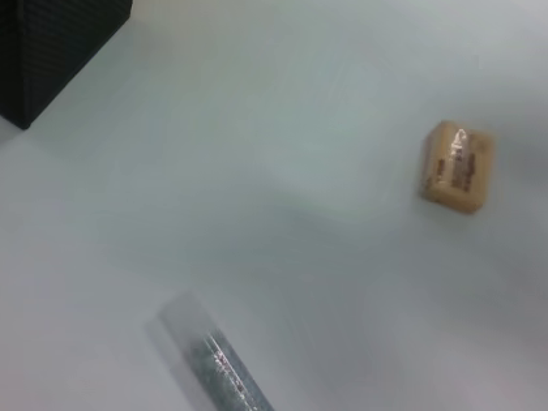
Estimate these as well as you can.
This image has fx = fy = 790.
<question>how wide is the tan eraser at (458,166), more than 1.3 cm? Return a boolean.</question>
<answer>True</answer>
